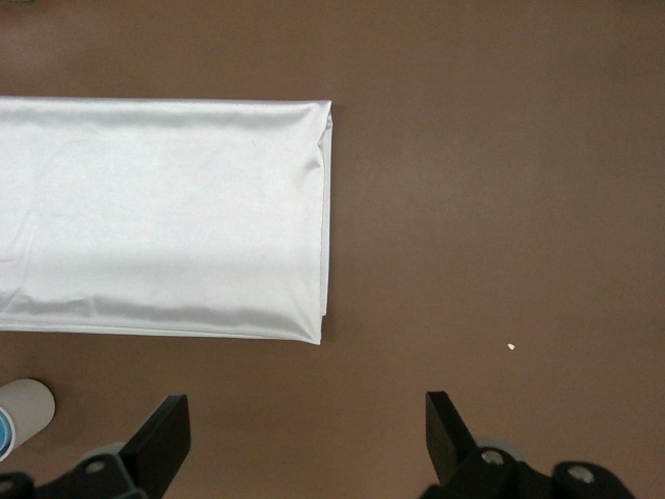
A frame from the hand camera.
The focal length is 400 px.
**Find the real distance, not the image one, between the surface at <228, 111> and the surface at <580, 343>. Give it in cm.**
approx 61.6 cm

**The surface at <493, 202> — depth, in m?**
Its depth is about 0.576 m.

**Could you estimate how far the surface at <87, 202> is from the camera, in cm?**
59.8 cm or so.

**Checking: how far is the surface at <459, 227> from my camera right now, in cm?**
I'd say 58.1 cm.

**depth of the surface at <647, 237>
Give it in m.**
The surface at <647, 237> sits about 0.570 m away.

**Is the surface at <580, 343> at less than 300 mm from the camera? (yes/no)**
no

